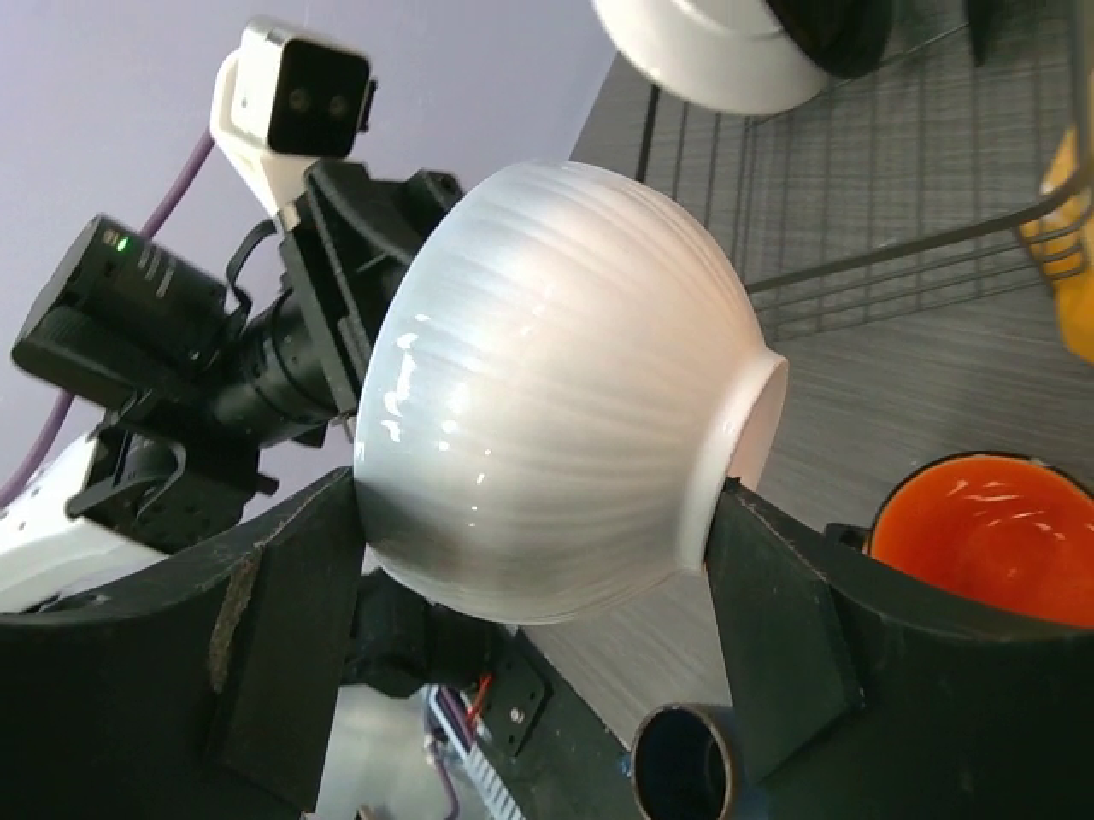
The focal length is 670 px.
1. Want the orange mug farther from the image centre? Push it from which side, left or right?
Left
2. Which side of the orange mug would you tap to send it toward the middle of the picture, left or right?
Right
